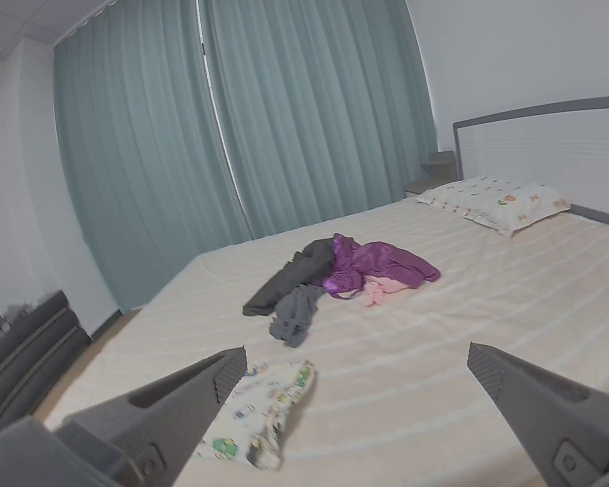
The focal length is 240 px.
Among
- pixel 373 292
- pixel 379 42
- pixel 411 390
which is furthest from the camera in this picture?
pixel 379 42

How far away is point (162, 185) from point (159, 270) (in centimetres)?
78.6

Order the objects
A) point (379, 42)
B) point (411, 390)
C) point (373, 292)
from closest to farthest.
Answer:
1. point (411, 390)
2. point (373, 292)
3. point (379, 42)

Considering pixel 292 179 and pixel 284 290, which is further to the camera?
pixel 292 179

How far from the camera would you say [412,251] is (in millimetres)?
768

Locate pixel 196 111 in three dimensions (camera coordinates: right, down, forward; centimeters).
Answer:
(-84.7, -96.5, 158.3)

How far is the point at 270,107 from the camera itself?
1.577 m

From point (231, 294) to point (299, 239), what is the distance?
1.797ft

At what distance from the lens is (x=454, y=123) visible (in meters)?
1.283

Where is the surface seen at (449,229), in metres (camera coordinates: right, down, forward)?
(0.573, -0.052, 0.823)

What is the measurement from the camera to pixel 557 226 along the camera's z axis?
1.761 ft

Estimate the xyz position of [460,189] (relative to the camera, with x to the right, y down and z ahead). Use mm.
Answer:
(777, -271, 999)

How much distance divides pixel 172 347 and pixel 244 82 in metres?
1.681

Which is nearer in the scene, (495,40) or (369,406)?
(369,406)

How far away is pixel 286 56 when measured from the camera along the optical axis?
1438 mm

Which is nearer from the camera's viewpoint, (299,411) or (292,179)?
(299,411)

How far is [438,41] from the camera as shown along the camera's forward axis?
1130 mm

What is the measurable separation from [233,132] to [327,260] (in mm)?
1411

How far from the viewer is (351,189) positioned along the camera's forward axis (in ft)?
5.868

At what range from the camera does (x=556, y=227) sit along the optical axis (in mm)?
532

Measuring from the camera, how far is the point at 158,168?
68.47 inches

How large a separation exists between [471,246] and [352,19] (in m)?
1.857

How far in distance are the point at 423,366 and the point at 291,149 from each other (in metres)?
1.638
